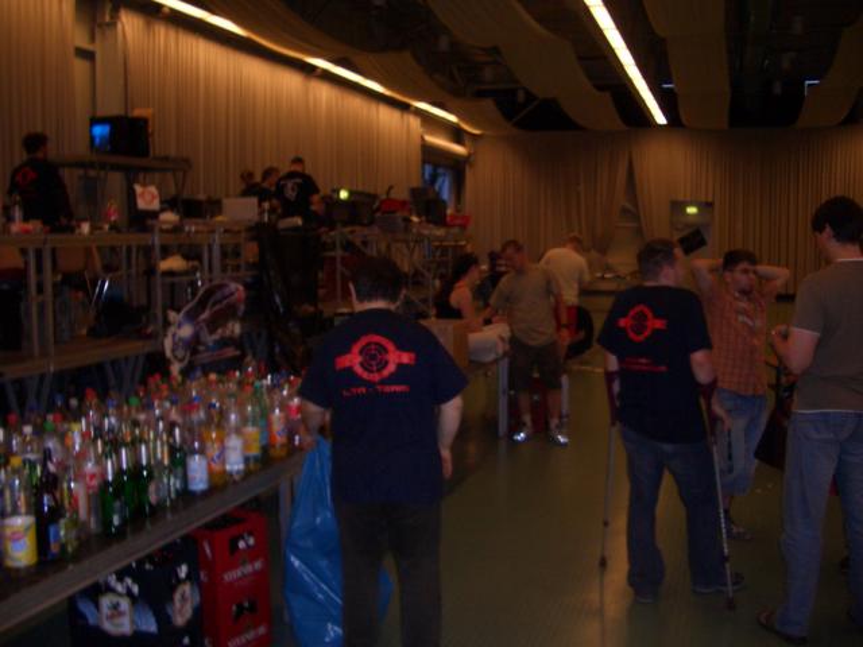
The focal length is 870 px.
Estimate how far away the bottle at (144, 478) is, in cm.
303.8
